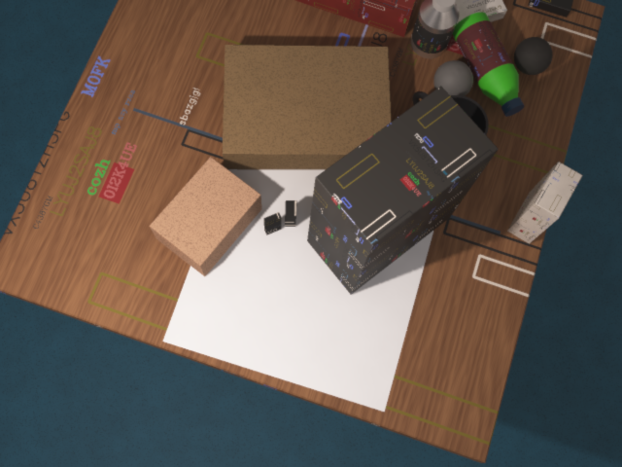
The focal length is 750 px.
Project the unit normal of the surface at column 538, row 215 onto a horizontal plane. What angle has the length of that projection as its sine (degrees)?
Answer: 90
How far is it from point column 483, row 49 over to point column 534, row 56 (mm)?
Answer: 75
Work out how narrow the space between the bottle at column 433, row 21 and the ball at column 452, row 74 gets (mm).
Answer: 27
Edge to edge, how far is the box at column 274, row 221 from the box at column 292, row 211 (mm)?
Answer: 6
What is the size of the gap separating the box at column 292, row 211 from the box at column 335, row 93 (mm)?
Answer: 64
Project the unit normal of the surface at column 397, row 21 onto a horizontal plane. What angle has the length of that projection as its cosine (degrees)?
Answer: 0
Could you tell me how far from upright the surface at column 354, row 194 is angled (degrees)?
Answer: 90
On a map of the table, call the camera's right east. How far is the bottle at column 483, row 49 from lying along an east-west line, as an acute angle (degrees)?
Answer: 68
